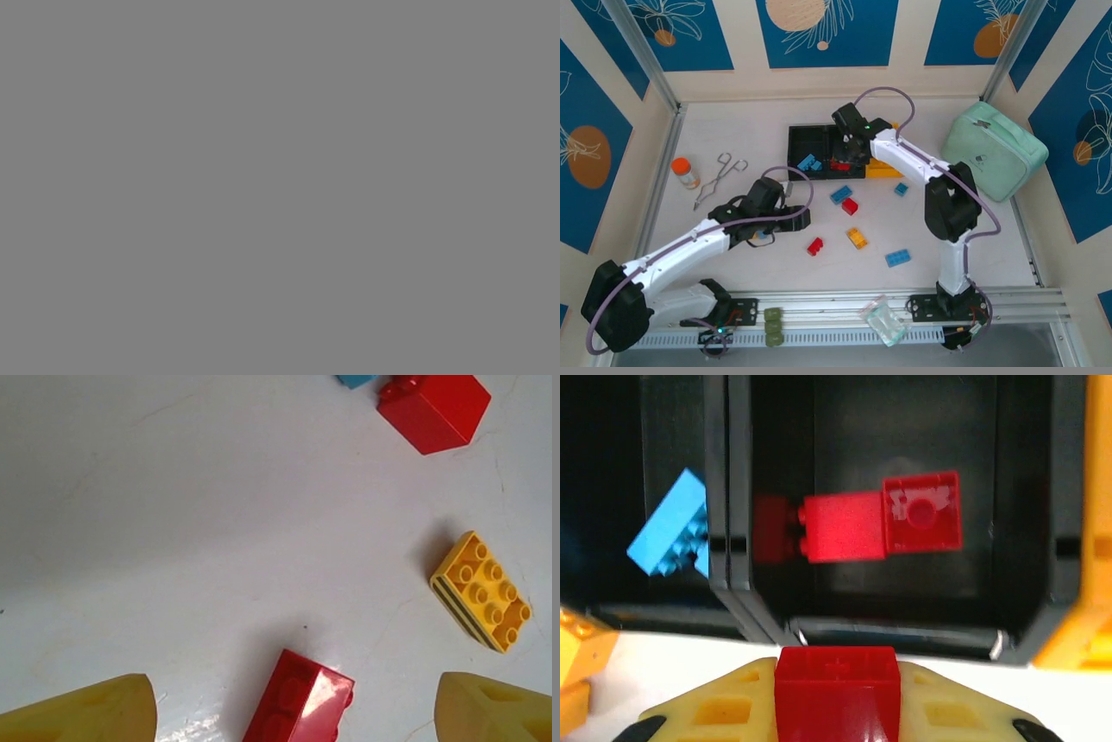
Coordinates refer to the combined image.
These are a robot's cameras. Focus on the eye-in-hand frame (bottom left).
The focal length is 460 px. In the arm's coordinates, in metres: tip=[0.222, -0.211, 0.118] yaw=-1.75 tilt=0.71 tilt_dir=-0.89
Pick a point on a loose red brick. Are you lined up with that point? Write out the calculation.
Loose red brick: pixel (296, 720)
Going straight down, the gripper lands at: (169, 630)
Offset right in the picture ≈ 0.041 m
Offset up in the picture ≈ -0.034 m
Picture right, in the arm's axes = (cos(yaw), sin(yaw)) = (cos(-1.75), sin(-1.75)) = (-0.178, -0.984)
Picture up, in the arm's axes = (-sin(yaw), cos(yaw)) = (0.984, -0.178)
Move = offset right · picture right + offset up · picture up = 0.041 · (-0.178, -0.984) + (-0.034) · (0.984, -0.178) = (-0.041, -0.034) m
Goal = tip + move = (0.222, -0.211) + (-0.041, -0.034) = (0.181, -0.245) m
Length of the move = √((-0.041)² + (-0.034)²) = 0.053 m
Lined up (within 0.02 m)? 0.053 ≥ 0.02, so no
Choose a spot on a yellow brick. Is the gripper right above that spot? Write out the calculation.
Yellow brick: pixel (481, 591)
Going straight down, the gripper lands at: (169, 630)
Offset right in the picture ≈ 0.154 m
Offset up in the picture ≈ 0.010 m
Picture right, in the arm's axes = (cos(yaw), sin(yaw)) = (cos(-1.75), sin(-1.75)) = (-0.178, -0.984)
Picture up, in the arm's axes = (-sin(yaw), cos(yaw)) = (0.984, -0.178)
Move = offset right · picture right + offset up · picture up = 0.154 · (-0.178, -0.984) + 0.010 · (0.984, -0.178) = (-0.018, -0.153) m
Goal = tip + move = (0.222, -0.211) + (-0.018, -0.153) = (0.204, -0.364) m
Length of the move = √((-0.018)² + (-0.153)²) = 0.154 m
Lined up (within 0.02 m)? 0.154 ≥ 0.02, so no
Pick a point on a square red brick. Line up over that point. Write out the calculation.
Square red brick: pixel (434, 399)
Going straight down, the gripper lands at: (169, 630)
Offset right in the picture ≈ 0.112 m
Offset up in the picture ≈ 0.101 m
Picture right, in the arm's axes = (cos(yaw), sin(yaw)) = (cos(-1.75), sin(-1.75)) = (-0.178, -0.984)
Picture up, in the arm's axes = (-sin(yaw), cos(yaw)) = (0.984, -0.178)
Move = offset right · picture right + offset up · picture up = 0.112 · (-0.178, -0.984) + 0.101 · (0.984, -0.178) = (0.079, -0.128) m
Goal = tip + move = (0.222, -0.211) + (0.079, -0.128) = (0.301, -0.339) m
Length of the move = √(0.079² + (-0.128)²) = 0.150 m
Lined up already (within 0.02 m)? 0.150 ≥ 0.02, so no
